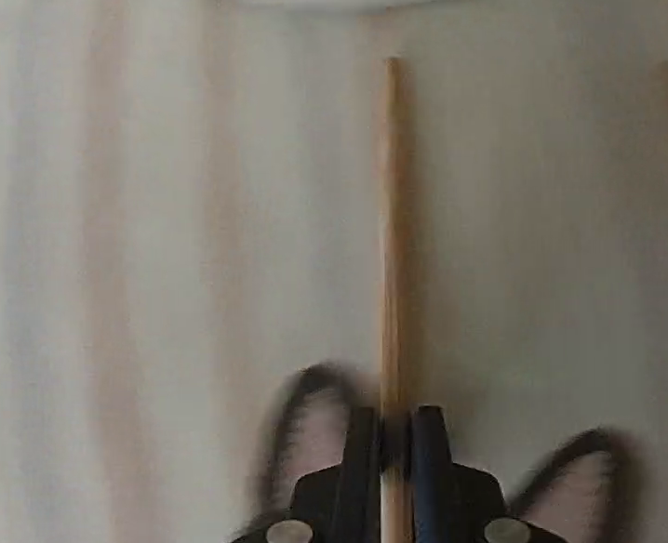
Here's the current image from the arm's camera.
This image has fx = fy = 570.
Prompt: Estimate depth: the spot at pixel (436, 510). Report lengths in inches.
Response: 3.3 in

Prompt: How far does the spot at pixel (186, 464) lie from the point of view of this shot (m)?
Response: 0.148 m

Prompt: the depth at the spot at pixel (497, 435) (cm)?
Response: 13.8 cm

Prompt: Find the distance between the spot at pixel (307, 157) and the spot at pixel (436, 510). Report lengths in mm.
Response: 98 mm

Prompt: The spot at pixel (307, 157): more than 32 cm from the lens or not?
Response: No

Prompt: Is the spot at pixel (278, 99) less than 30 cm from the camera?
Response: Yes

